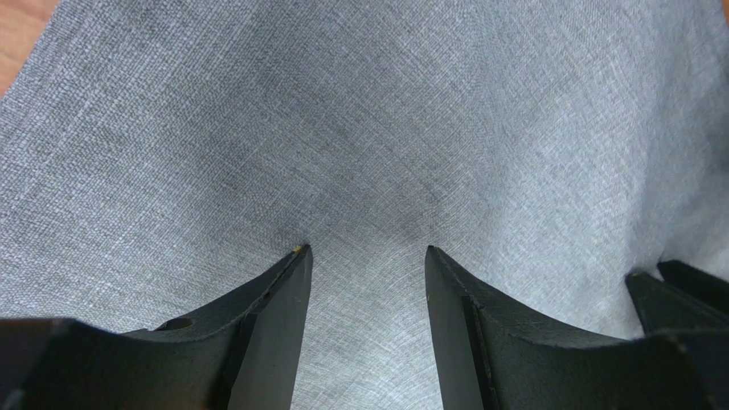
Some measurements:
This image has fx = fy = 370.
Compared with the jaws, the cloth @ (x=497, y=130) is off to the right.
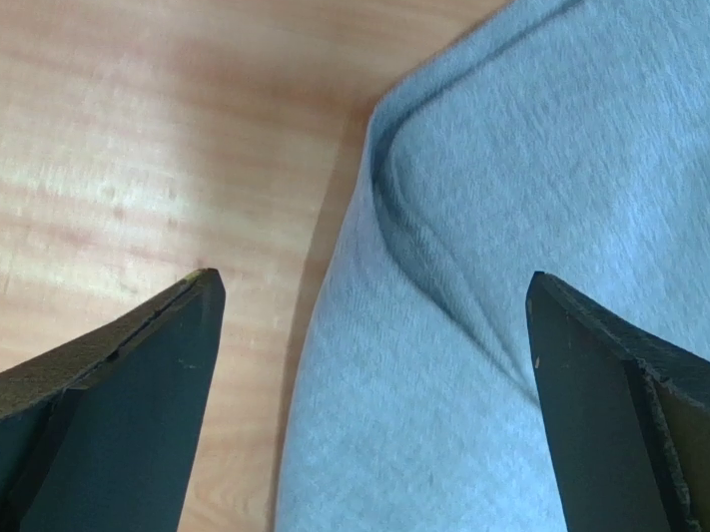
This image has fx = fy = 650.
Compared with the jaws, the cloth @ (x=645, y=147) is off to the right.
